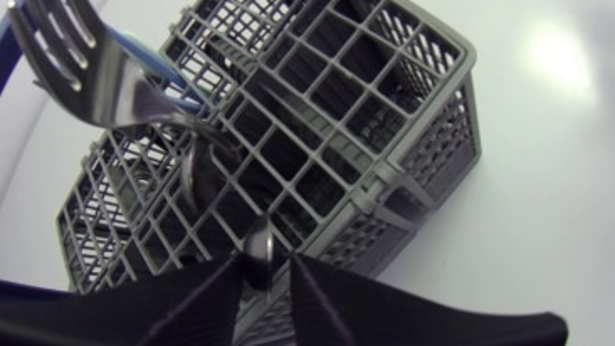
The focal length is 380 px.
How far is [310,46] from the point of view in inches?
5.68

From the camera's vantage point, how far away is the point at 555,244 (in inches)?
7.27

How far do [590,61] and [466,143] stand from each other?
0.122 meters

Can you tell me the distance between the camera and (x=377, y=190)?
12.0 cm

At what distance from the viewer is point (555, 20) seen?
20.7 cm

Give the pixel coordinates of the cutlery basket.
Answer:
(409, 175)

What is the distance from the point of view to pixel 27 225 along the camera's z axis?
0.495m

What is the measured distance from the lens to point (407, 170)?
5.61 inches

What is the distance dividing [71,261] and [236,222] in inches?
5.07

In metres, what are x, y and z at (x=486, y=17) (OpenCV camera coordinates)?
(0.129, -0.108, 0.233)

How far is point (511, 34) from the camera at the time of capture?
22.2 cm

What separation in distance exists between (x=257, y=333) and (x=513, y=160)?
17.3 centimetres

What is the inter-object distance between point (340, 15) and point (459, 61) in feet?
0.171

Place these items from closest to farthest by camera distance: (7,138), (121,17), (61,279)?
(61,279)
(121,17)
(7,138)

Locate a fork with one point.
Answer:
[66,31]

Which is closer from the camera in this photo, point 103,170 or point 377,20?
point 377,20

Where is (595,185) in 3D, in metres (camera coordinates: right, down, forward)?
(0.172, 0.009, 0.179)

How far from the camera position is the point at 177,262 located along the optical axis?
154 mm

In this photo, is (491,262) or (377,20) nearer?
(377,20)
